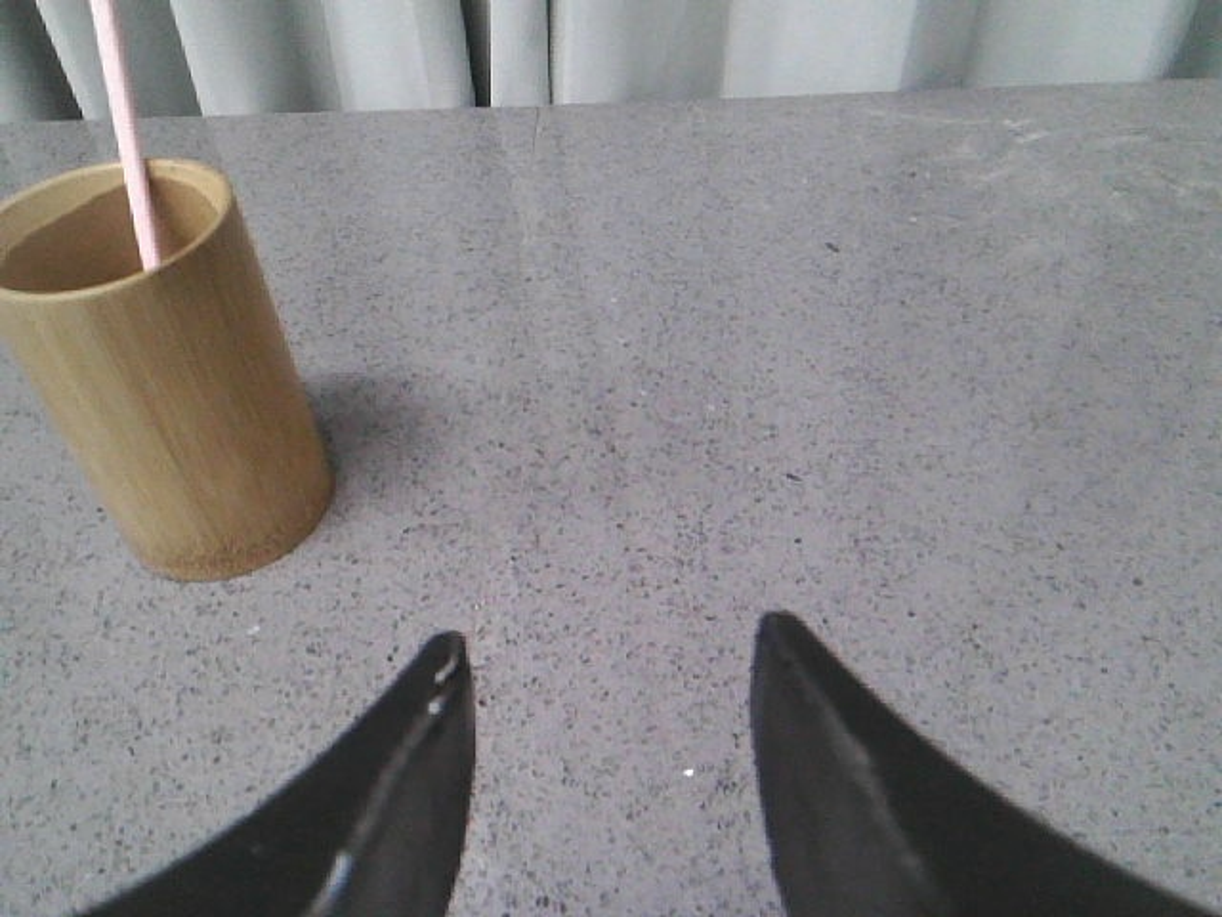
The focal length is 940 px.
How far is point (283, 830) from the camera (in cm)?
7.2
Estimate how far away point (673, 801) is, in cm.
28.2
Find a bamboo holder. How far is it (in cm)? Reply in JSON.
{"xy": [163, 373], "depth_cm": 28.4}
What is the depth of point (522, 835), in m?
0.277
